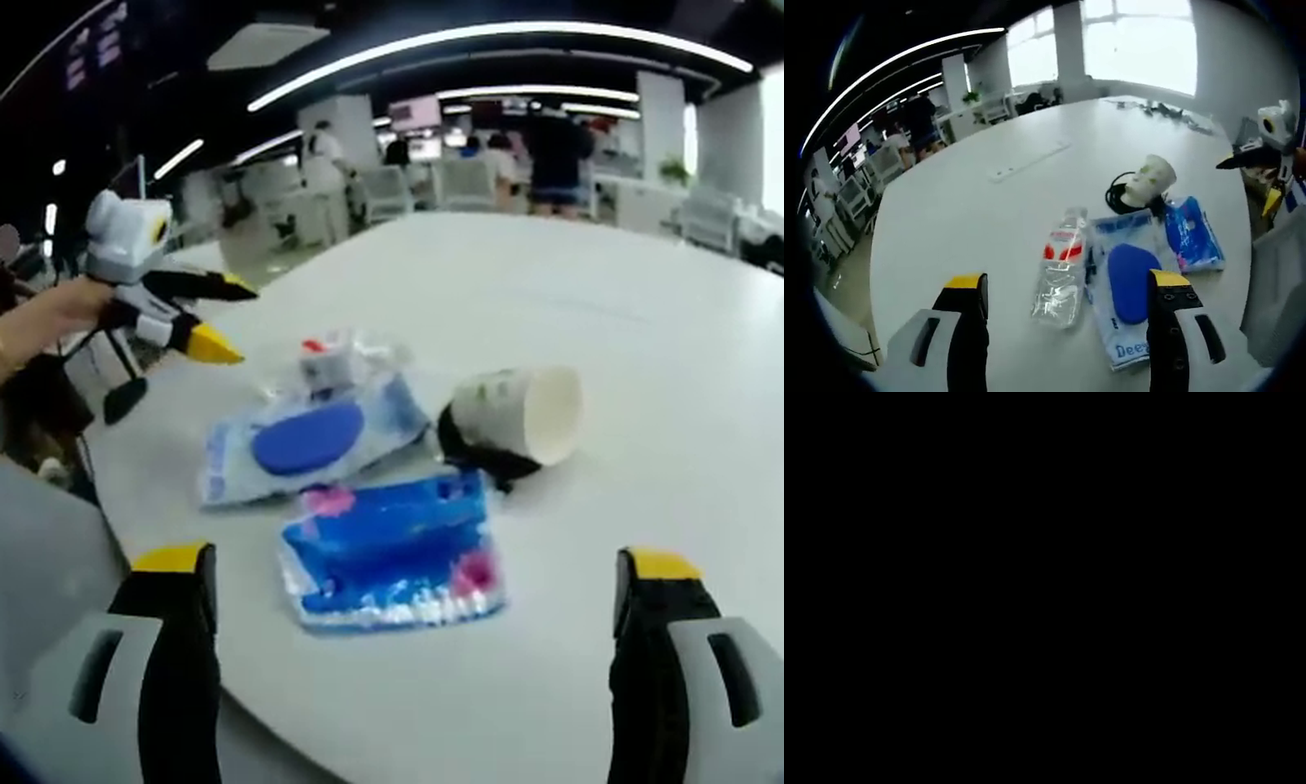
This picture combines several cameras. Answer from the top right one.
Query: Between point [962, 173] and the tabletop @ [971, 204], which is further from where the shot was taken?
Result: point [962, 173]
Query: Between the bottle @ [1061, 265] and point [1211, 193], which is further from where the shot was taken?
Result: point [1211, 193]
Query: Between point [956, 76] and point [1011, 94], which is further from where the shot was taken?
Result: point [956, 76]
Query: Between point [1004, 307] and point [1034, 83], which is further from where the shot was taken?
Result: point [1034, 83]
